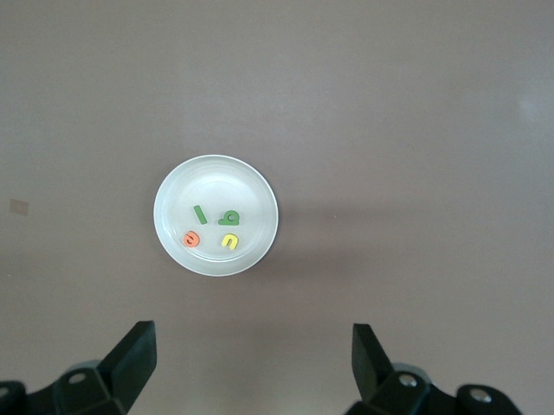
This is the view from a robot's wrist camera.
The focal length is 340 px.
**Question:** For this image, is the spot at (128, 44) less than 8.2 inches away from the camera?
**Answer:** No

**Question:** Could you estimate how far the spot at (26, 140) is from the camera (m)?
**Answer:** 0.536 metres

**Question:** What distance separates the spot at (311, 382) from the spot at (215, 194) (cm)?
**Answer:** 38.1 centimetres

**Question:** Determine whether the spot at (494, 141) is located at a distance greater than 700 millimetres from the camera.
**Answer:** No

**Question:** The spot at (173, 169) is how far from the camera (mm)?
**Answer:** 521 millimetres

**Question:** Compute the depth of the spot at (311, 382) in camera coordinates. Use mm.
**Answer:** 607 millimetres

